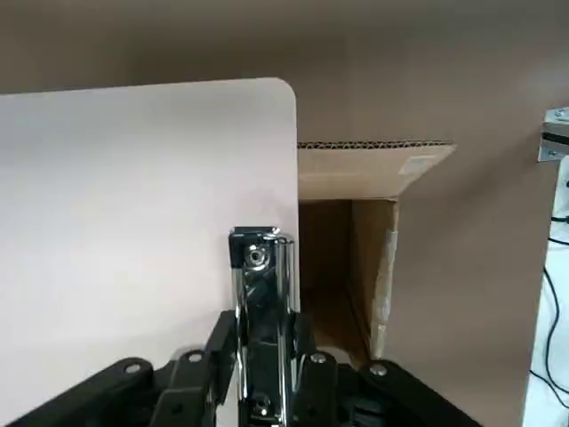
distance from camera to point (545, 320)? 64.6 centimetres.
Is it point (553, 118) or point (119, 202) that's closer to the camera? Point (119, 202).
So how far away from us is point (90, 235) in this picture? 15.3 centimetres.
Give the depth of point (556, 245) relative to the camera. 58.6 centimetres.
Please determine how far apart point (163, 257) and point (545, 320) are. 75.5 centimetres.
